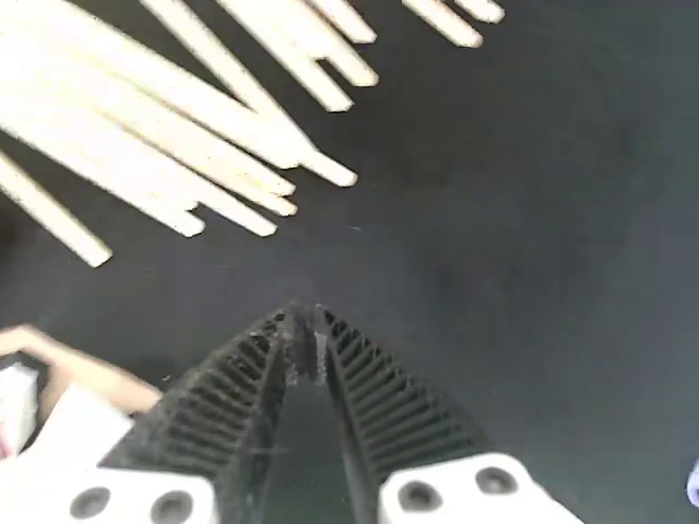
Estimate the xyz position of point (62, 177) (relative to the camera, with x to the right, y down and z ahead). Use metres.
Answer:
(-0.105, -0.029, 0.186)

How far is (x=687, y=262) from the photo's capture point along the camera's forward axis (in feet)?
0.837

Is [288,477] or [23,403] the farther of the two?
[288,477]

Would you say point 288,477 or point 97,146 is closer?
point 97,146

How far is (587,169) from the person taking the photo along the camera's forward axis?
0.229m

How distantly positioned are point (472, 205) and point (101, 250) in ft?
0.515

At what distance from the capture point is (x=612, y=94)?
222 millimetres

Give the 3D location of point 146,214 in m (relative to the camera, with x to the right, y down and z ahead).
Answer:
(-0.077, -0.016, 0.196)

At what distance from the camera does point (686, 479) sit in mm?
299

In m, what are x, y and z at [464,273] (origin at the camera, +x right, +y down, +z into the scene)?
(0.057, 0.009, 0.232)

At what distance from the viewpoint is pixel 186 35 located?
0.181 metres

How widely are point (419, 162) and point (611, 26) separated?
101 millimetres

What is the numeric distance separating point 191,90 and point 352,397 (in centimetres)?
14.0

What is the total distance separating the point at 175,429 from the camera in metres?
0.088

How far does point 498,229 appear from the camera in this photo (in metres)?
0.229

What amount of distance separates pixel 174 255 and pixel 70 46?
0.083 meters

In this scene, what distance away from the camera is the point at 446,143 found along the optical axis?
0.213m

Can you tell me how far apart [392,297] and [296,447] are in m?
0.086

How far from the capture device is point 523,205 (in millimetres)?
228

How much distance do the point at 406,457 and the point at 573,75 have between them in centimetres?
19.5
